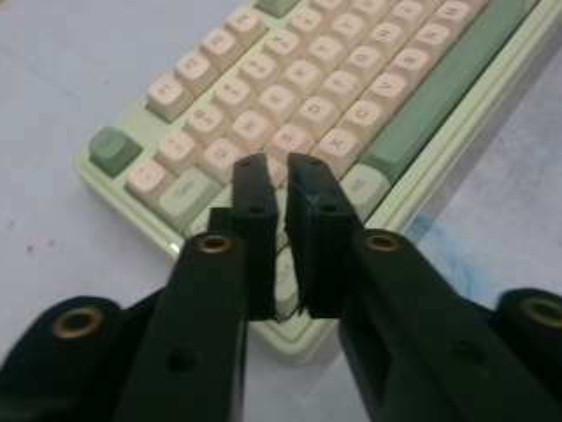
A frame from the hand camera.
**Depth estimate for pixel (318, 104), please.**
17.4 cm

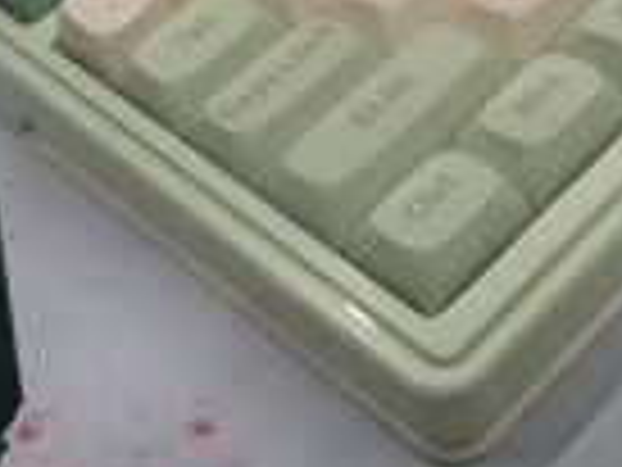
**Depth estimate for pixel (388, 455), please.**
15.0 cm

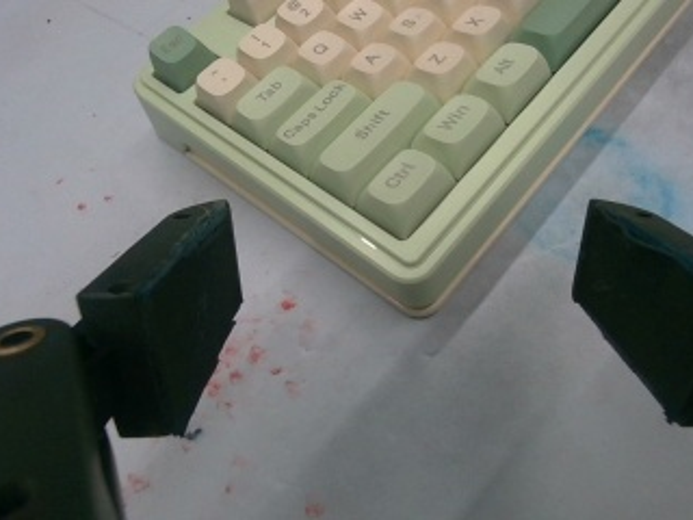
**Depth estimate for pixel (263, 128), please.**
14.7 cm

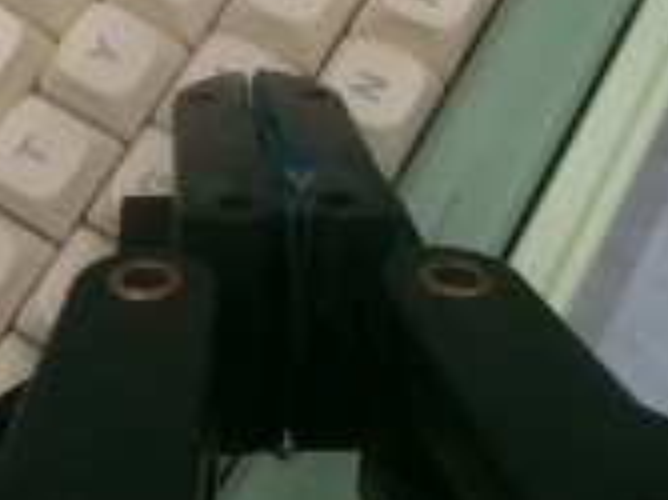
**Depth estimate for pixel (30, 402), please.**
6.2 cm

